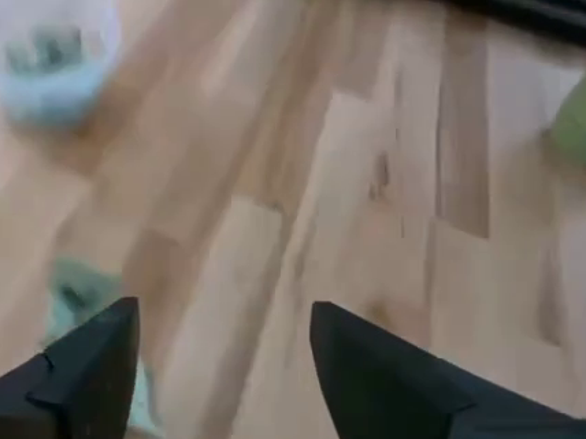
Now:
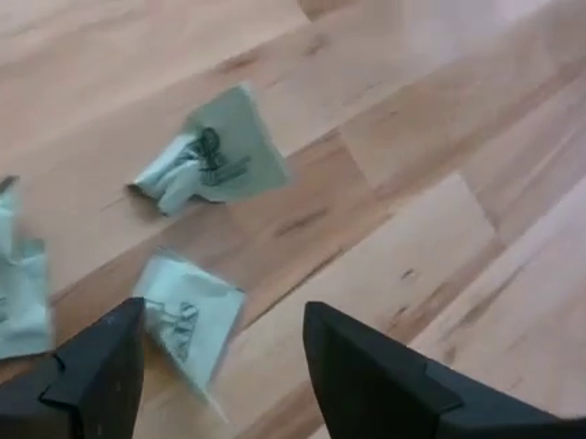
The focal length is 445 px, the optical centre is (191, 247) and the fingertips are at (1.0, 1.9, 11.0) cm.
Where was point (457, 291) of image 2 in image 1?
[280, 262]
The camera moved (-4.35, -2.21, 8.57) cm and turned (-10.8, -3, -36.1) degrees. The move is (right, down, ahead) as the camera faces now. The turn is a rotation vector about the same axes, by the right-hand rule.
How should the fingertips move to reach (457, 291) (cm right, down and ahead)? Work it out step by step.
Match in image 1: (280, 262)
Lens distortion: small
Without the rotation = (280, 262) rotated by (10.8, 3, 36.1) degrees = (302, 240)
Parallax in x = 302 − 457 = -155 px
Pixels from centre = 302 − 191 = 111 px
Depth = (focal length × move right − pixels from centre × move ahead) / parallax = (445 × (-4.35) − 111 × 8.57) / (-155) = (-1935.75 − 951.27) / (-155) = -2887.02 / (-155) = 18.6 cm
Right of the camera ≈ 11.3 cm
Down from the camera ≈ 1.9 cm
Offset = (right, down, depth) − fingertips = (11.3, 1.9, 18.6) − (1.0, 1.9, 11.0) = (10.3, 0.0, 7.6) cm
Would closing now pinch that exact spot? no
